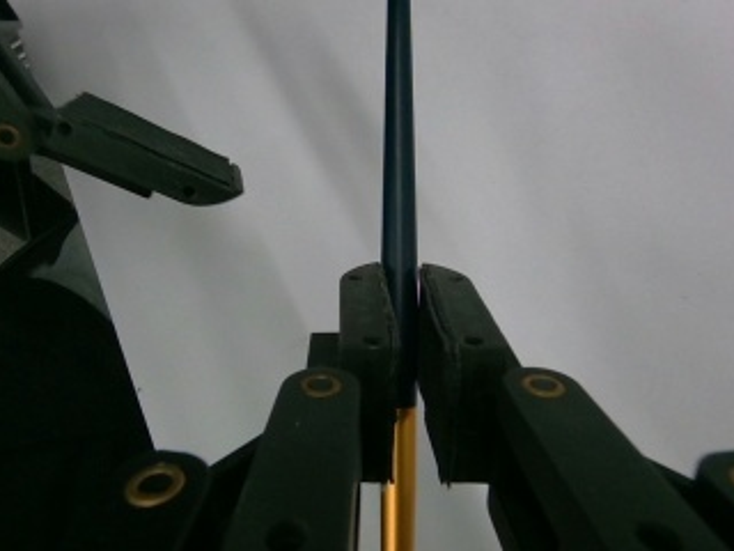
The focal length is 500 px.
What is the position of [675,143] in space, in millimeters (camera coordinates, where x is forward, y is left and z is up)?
(179, -110, 47)

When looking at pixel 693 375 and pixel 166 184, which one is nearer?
pixel 166 184

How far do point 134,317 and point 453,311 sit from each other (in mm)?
165

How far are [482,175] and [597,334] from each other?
0.231 ft

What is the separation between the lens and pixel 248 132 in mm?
216

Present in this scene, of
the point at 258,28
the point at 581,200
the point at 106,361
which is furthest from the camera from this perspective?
the point at 106,361

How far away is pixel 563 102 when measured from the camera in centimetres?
19.1

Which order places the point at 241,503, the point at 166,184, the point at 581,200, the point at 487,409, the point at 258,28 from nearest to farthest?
the point at 241,503 → the point at 487,409 → the point at 166,184 → the point at 581,200 → the point at 258,28

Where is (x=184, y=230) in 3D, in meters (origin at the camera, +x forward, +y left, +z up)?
(0.211, 0.078, 0.019)

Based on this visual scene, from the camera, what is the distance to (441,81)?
203 mm

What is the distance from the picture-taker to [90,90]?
238 mm

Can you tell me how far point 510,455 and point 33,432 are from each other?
22.9 cm

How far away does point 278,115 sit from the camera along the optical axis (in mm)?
215

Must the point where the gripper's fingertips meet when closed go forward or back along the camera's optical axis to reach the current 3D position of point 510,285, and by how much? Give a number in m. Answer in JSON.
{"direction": "forward", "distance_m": 0.067}

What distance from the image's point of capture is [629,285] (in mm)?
171

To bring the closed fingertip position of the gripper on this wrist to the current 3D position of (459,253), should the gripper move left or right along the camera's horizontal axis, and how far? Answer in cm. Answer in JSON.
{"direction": "right", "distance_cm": 2.8}

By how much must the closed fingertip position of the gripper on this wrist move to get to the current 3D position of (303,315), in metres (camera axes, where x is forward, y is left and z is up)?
(0.079, 0.031, -0.007)

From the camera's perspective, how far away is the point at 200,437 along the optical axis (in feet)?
0.617

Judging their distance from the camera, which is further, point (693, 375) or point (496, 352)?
point (693, 375)

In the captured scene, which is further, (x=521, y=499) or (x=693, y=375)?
(x=693, y=375)

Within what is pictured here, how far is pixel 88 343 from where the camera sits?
0.272 m

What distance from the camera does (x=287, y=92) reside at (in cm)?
21.7

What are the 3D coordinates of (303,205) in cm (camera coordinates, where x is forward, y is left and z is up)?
(20.3, 2.6, 2.9)

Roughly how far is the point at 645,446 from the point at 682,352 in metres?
0.033

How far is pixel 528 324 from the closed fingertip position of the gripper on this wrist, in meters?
0.080

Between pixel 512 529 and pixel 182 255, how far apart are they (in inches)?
6.97

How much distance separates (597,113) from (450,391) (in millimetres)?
155
